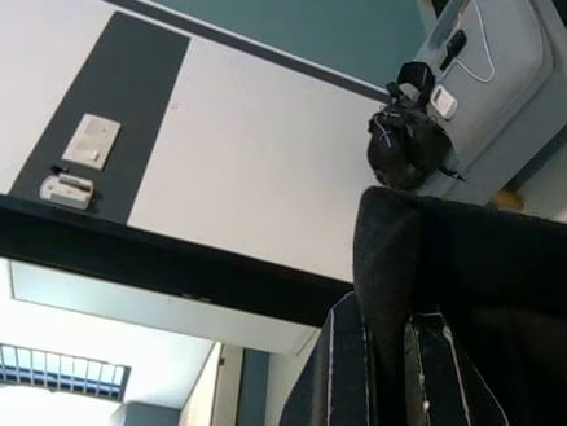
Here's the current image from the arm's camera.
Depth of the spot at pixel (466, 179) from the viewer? It's about 113.6cm away.
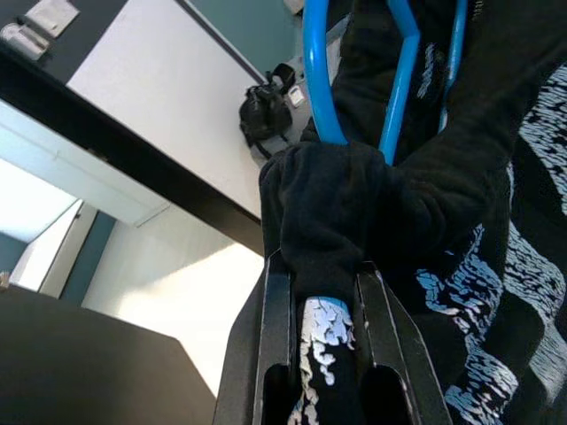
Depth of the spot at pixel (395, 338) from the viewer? It's about 6.9cm away.
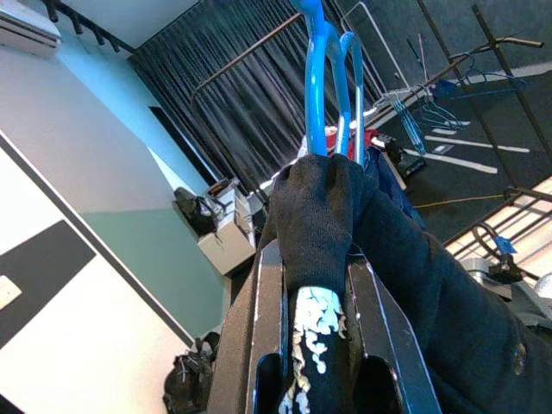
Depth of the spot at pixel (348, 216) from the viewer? It's about 8.6cm away.
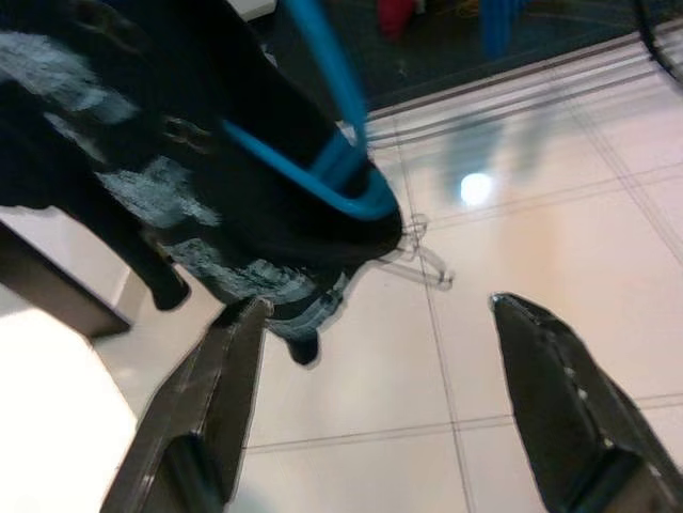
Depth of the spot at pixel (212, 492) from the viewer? It's about 7.0cm away.
